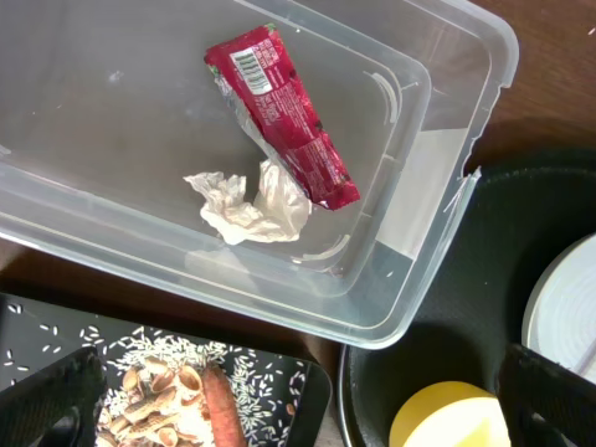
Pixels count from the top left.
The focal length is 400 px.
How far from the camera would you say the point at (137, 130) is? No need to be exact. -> 29 centimeters.
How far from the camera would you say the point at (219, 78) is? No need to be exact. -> 28 centimeters.
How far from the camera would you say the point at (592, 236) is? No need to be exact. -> 33 centimeters.
